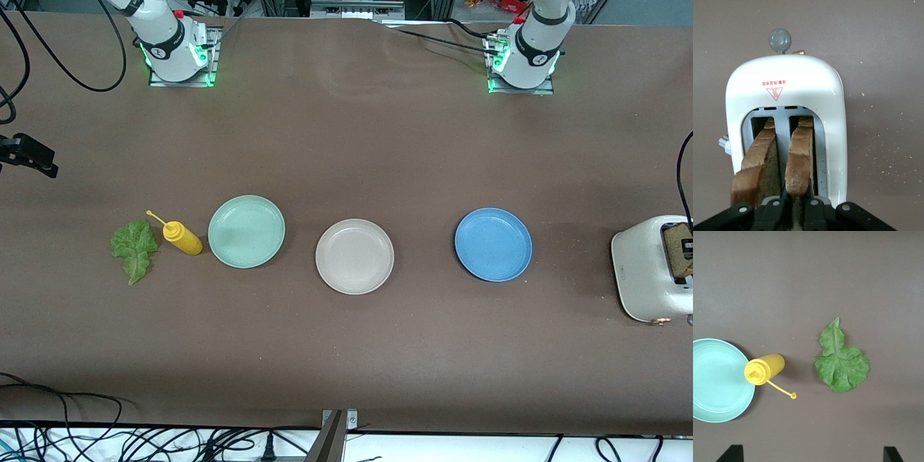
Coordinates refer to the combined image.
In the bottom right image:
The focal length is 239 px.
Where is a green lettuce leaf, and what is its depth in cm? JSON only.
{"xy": [842, 364], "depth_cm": 55.5}
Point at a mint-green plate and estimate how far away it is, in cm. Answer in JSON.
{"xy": [709, 379], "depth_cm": 56.2}
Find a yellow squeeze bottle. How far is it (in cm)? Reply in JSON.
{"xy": [763, 368], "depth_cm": 41.4}
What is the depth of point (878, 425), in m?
0.58
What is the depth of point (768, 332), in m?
0.55
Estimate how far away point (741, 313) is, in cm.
54.6
